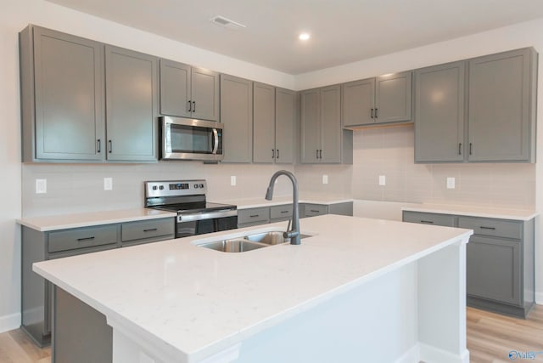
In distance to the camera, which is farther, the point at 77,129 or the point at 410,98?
the point at 410,98

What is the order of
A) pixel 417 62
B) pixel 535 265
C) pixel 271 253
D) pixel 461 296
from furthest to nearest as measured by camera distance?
1. pixel 417 62
2. pixel 535 265
3. pixel 461 296
4. pixel 271 253

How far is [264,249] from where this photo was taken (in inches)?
66.9

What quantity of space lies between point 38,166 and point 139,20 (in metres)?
1.54

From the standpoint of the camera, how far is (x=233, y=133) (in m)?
4.12

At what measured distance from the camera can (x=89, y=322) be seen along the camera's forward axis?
4.54 feet

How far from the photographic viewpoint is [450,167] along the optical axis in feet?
12.6

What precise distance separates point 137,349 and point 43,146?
2.29 meters

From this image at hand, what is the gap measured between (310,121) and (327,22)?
5.19 feet

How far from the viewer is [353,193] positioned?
4.71 metres

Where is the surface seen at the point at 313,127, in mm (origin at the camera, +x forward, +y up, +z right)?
(4746, 701, 542)

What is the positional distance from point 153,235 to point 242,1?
2.02 meters

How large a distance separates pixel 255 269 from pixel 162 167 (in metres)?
2.67

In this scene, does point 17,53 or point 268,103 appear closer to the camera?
point 17,53

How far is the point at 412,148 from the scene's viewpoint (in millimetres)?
4137

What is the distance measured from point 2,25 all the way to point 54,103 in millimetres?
715

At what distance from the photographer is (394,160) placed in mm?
4305

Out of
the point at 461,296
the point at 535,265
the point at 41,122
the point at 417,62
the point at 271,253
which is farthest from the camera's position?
the point at 417,62

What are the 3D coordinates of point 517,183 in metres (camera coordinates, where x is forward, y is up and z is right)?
(3.44, -0.02, 2.31)

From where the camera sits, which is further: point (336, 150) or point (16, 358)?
point (336, 150)

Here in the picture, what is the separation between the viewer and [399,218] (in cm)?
422

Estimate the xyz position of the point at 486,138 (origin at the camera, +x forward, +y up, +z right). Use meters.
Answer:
(3.34, 0.39, 1.96)

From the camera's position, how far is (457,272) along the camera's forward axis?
2213mm
